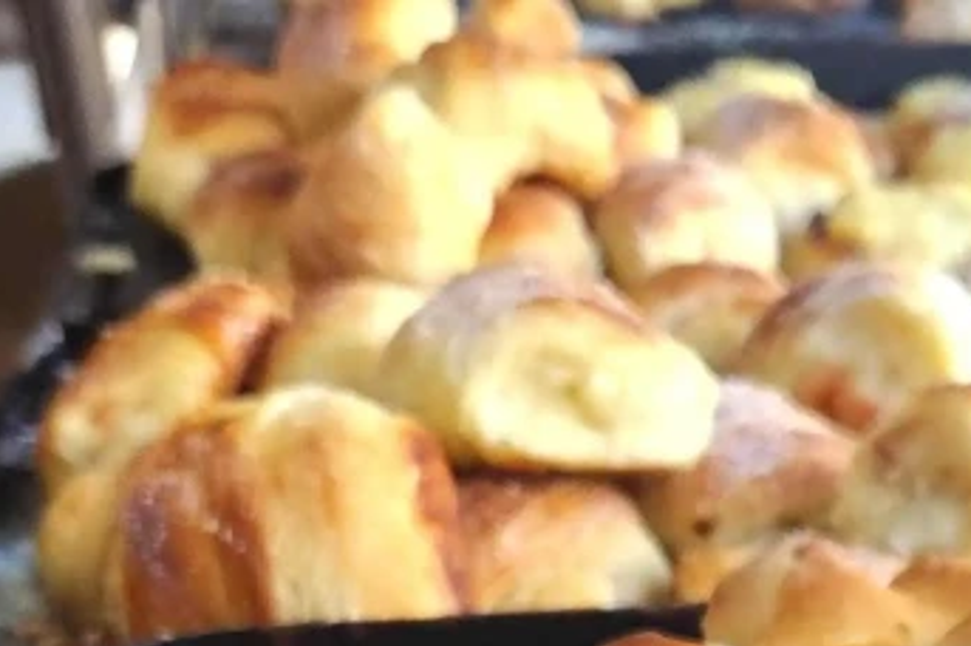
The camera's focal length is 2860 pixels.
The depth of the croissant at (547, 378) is 0.567m.
